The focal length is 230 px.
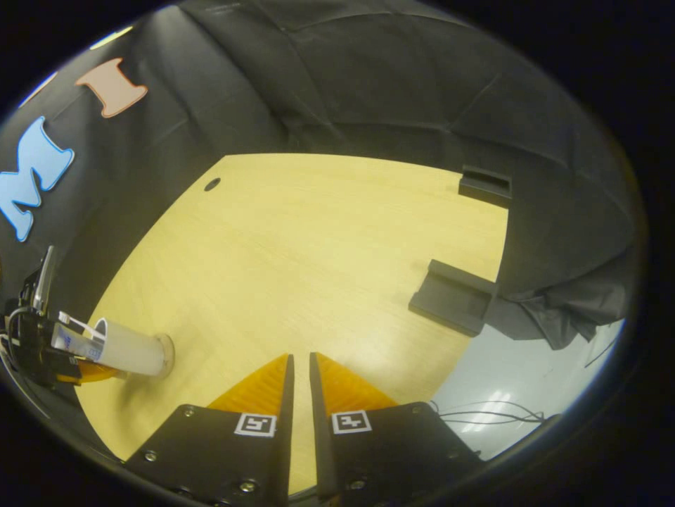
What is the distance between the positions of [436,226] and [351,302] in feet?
0.488

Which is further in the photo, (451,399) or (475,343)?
(475,343)

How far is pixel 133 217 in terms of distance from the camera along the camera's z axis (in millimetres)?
482

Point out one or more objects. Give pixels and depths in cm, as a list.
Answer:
- cup (130, 352): 16.9 cm

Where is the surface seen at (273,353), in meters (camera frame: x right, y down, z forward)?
(-0.067, 0.124, 0.217)

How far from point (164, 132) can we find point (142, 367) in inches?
28.84

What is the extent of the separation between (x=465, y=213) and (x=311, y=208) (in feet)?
0.746

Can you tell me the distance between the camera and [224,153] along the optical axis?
26.21 inches

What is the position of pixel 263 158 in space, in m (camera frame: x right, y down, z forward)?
(-0.189, -0.292, 0.532)

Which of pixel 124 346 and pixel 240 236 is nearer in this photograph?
pixel 124 346

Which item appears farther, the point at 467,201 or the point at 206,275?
the point at 206,275

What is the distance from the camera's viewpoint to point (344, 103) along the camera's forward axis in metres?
0.491

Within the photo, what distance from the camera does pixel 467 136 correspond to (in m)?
0.374

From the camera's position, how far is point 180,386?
0.203m

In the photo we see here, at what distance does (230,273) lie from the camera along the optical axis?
0.307 m

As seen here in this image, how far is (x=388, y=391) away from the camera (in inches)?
6.54

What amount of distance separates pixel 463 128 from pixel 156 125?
0.840 meters

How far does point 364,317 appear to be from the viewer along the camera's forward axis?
0.722ft
